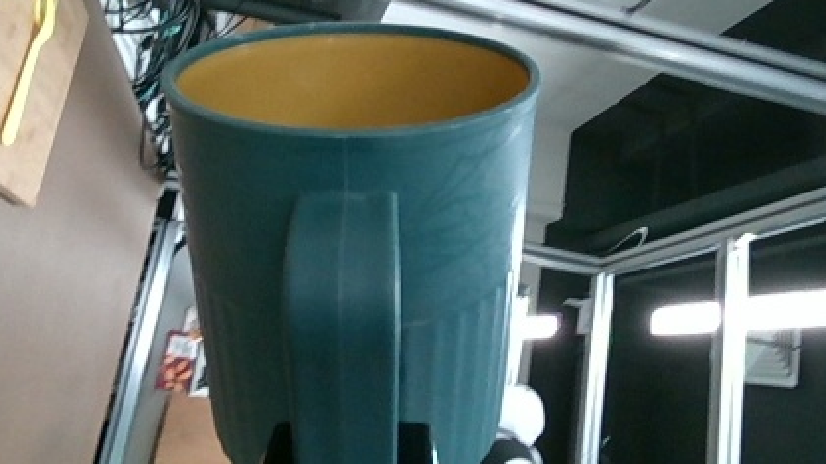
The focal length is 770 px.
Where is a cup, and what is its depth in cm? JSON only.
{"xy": [350, 156], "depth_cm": 12.7}
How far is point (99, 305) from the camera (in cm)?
144.9
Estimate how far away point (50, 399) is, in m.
1.207
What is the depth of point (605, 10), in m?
0.810
